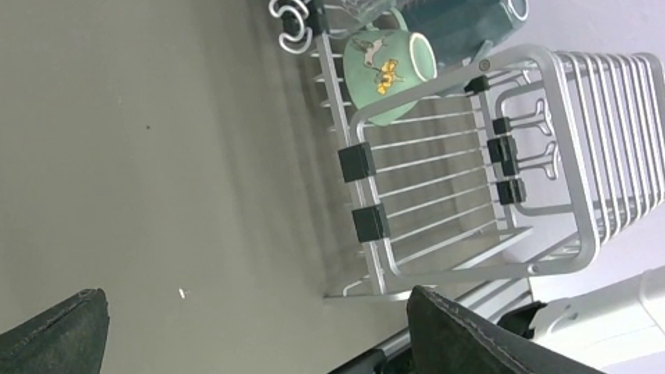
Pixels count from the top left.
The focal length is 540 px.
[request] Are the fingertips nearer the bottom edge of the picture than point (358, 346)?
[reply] no
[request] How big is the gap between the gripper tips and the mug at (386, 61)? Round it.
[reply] 41 cm
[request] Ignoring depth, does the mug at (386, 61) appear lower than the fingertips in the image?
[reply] no
